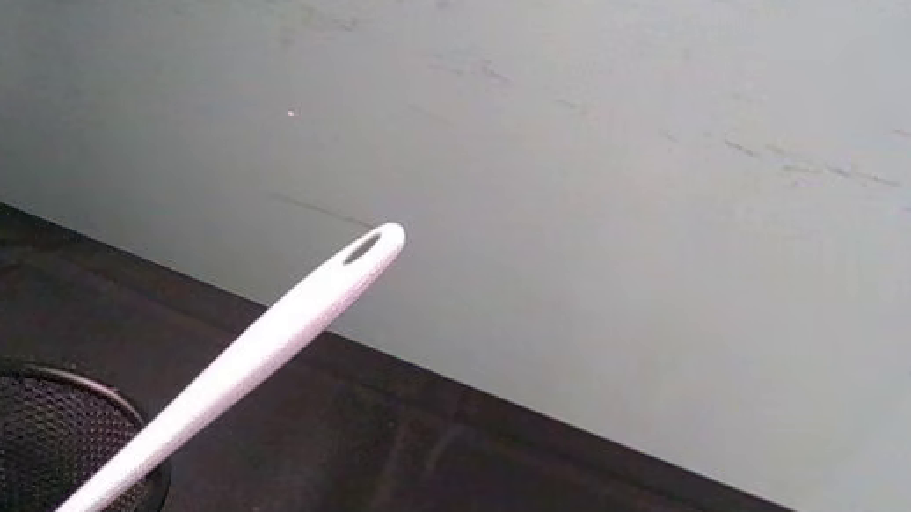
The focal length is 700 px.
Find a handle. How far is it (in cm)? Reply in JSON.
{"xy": [333, 287], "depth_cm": 16.4}
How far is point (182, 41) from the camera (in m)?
0.72
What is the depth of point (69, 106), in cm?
79.1
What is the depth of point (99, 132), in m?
0.79
